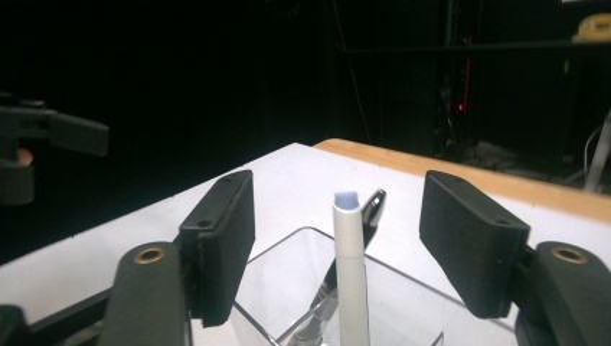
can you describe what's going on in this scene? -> two dark gripper fingers are open on either side of a white marker-like stick with a bluish tip. it's standing in a clear container along with a dark pen, on a white surface with a wooden edge. the area behind is mostly dark, with a small red light on the right.
what is distance of the surface at (528, 32) to the camera
Report lengths in metres. Roughly is fine. -> 1.67m
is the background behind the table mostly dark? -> yes, it's mostly black back there.
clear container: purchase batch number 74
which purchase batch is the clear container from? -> the clear container is from purchase batch 74.
